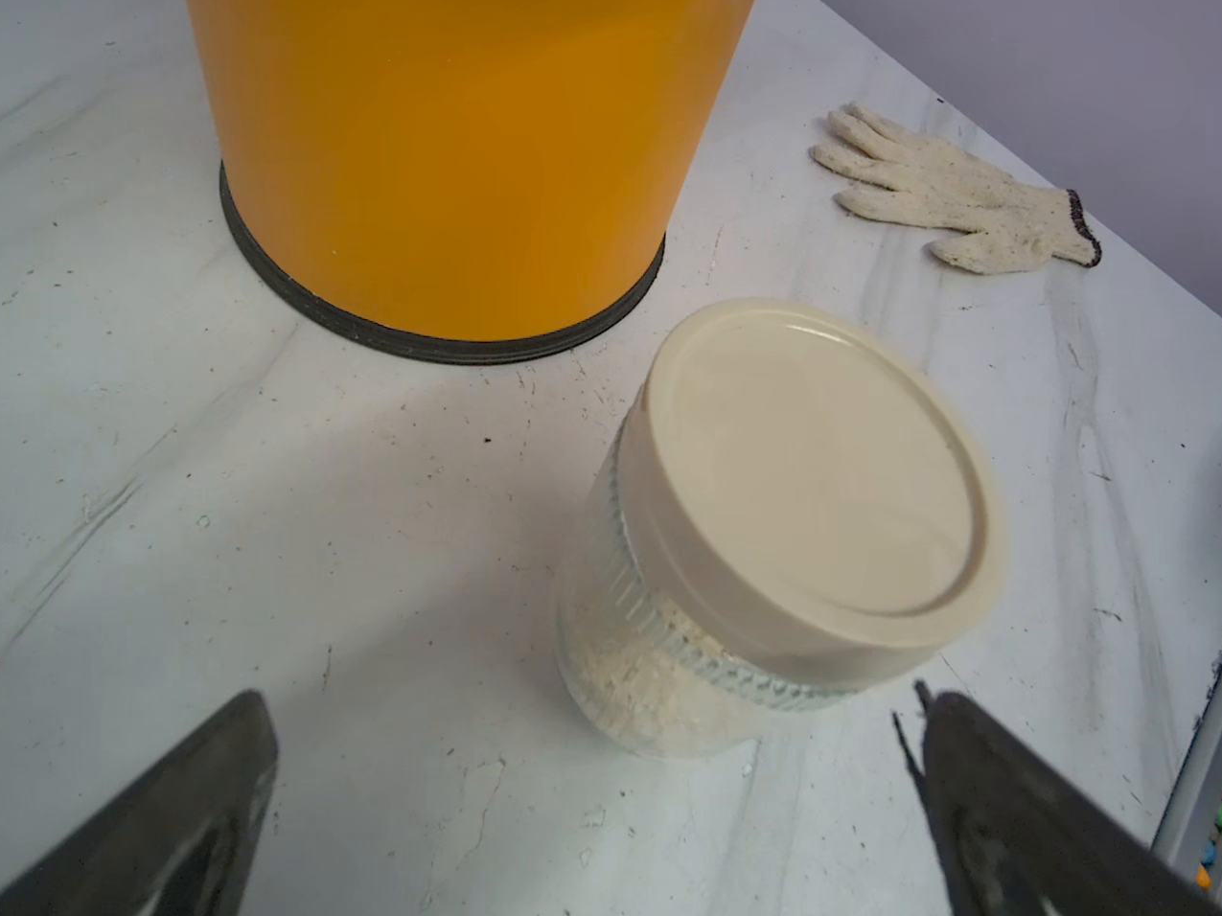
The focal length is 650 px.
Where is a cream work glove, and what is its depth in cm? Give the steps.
Pixel: (933, 187)
Edge pixels: (812, 147), (1099, 262)
Apparent size = sqrt((1099 - 812)^2 + (262 - 147)^2) = 309 px
Real size: about 22.9 cm
Distance = focal length * real size / apparent size = 650 * 22.9 / 309 = 48.2 cm
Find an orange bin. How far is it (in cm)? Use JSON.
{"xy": [466, 23], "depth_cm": 18.6}
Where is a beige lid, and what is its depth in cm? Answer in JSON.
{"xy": [805, 482], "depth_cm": 12.9}
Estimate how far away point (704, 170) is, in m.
0.429
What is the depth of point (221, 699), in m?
0.203
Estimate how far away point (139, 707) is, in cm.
19.6
